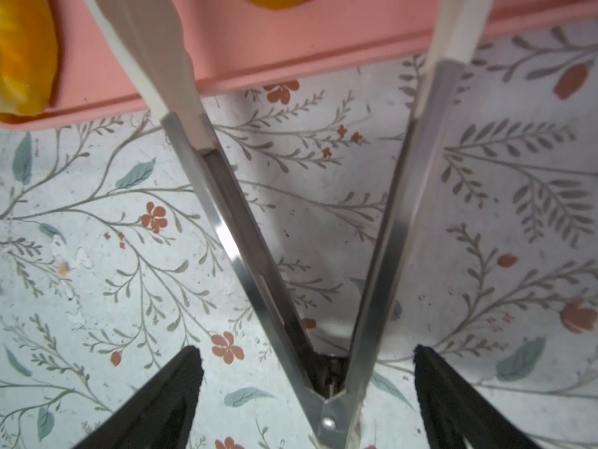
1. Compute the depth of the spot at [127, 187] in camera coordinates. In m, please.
0.133m
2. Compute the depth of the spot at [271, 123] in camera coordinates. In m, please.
0.107m
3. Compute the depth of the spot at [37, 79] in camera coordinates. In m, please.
0.116m
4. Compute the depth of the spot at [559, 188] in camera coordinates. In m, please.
0.085m
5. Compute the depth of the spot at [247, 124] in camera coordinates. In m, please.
0.110m
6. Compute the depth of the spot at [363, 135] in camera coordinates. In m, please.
0.099m
